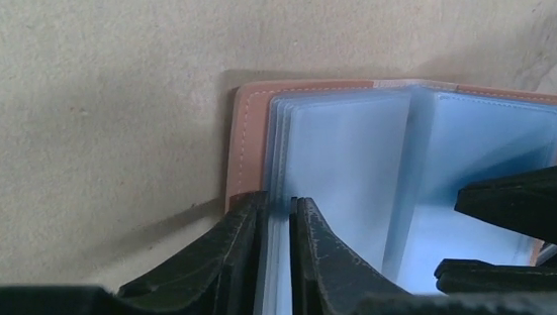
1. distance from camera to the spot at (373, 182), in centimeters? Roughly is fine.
17 centimeters
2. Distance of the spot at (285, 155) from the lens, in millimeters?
147 millimeters
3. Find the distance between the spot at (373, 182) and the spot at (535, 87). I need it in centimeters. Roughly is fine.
12 centimeters
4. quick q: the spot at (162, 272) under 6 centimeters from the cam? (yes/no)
no
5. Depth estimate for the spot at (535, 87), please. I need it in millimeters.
224 millimeters
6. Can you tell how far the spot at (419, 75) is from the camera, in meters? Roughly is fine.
0.18 meters
